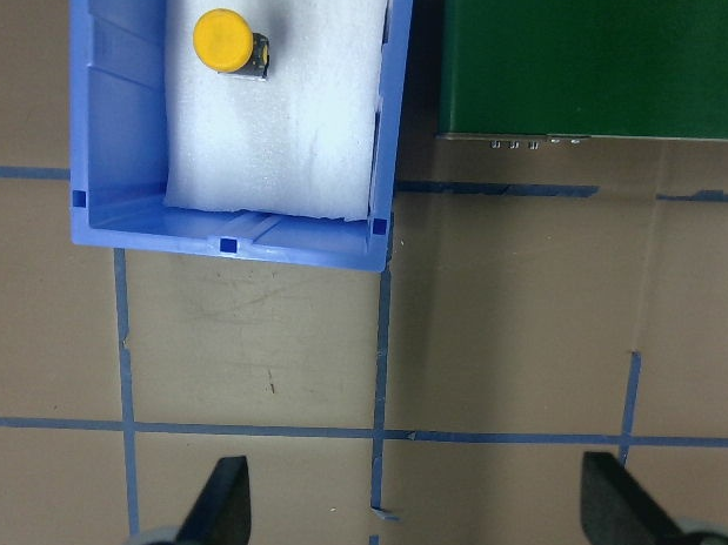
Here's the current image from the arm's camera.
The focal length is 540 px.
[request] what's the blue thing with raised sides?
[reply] a plastic bin
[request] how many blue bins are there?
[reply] just one
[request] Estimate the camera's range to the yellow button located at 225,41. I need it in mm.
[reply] about 357 mm
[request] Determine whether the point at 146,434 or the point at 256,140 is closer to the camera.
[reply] the point at 256,140
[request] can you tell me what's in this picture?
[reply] a gripper's dark fingers over a brown surface marked with blue tape lines, with a blue bin holding a round yellow-topped object on white padding and a big green object next to it.
